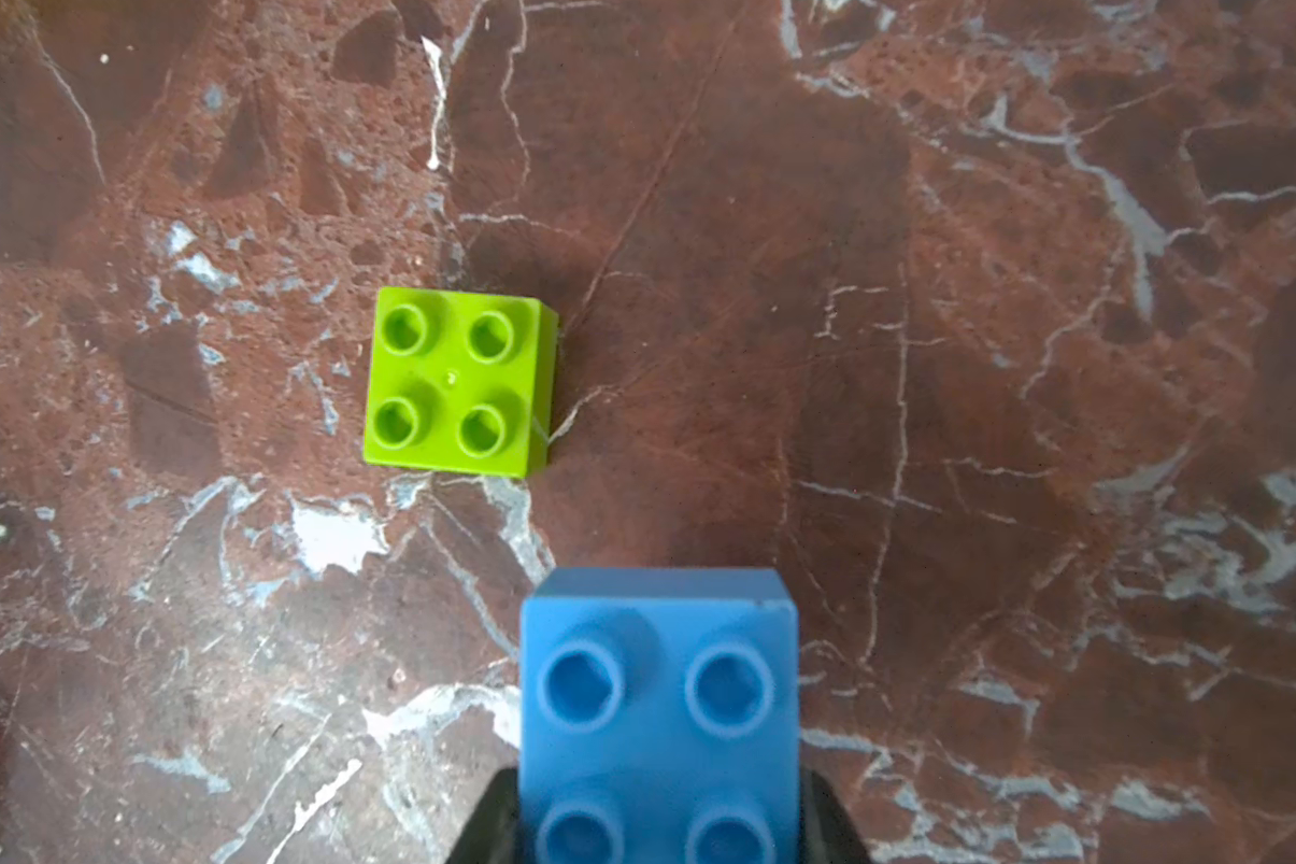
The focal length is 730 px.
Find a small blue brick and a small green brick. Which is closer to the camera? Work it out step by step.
Small blue brick: pixel (658, 751), depth ≈ 8.0 cm
Small green brick: pixel (465, 348), depth ≈ 13.8 cm
Comparison: 8.0 < 13.8
Closer: small blue brick
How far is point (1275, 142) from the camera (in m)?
0.15
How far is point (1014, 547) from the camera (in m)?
0.15
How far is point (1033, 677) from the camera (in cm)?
14.9
